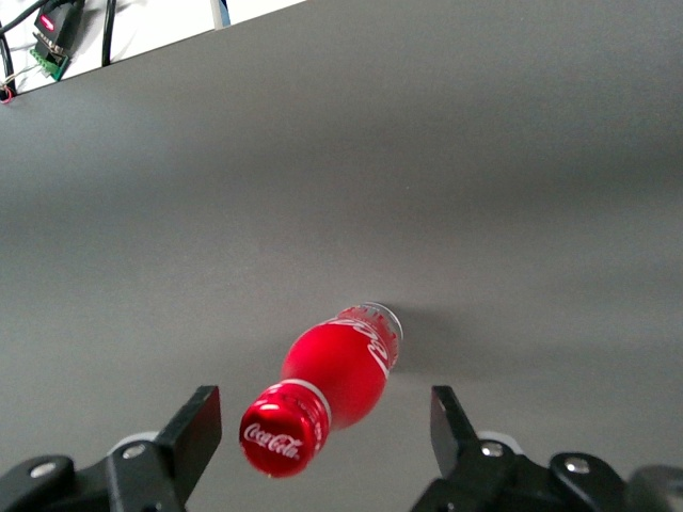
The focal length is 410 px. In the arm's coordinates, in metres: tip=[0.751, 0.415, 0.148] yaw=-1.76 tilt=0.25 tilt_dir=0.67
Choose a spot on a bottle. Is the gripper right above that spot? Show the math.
Bottle: at (335, 368)
Spot straight below the gripper: (320, 397)
Error right in the image ~ 0.005 m
Error up in the image ~ 0.011 m
Image right, in the arm's axes = (cos(yaw), sin(yaw)) = (cos(-1.76), sin(-1.76)) = (-0.188, -0.982)
Image up, in the arm's axes = (-sin(yaw), cos(yaw)) = (0.982, -0.188)
Move = error right * image right + error up * image up = 0.005 * (-0.188, -0.982) + 0.011 * (0.982, -0.188) = (0.010, -0.007) m
New position = tip + move = (0.751, 0.415) + (0.010, -0.007) = (0.761, 0.408) m
Length of the move = sqrt(0.010**2 + (-0.007)**2) = 0.012 m
Lined up (within 0.02 m)? 0.012 < 0.02, so yes
